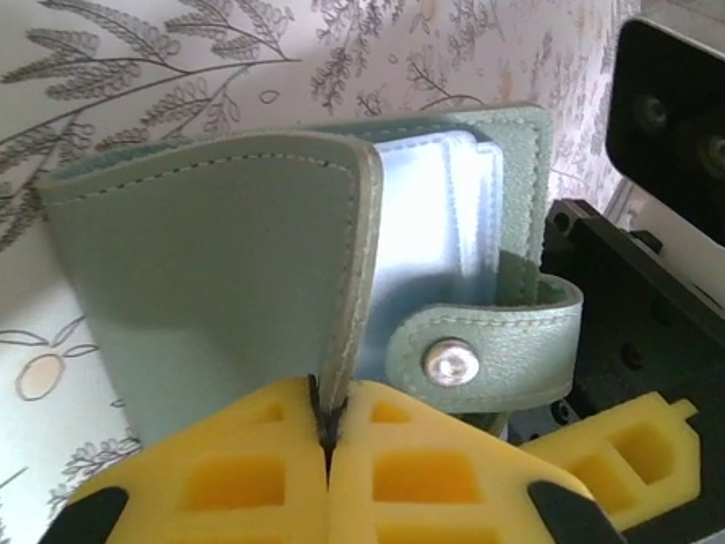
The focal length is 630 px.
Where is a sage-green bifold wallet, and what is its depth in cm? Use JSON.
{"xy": [227, 272], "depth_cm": 10.4}
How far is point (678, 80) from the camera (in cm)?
12.0
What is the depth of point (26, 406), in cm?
10.7
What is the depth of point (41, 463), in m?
0.111
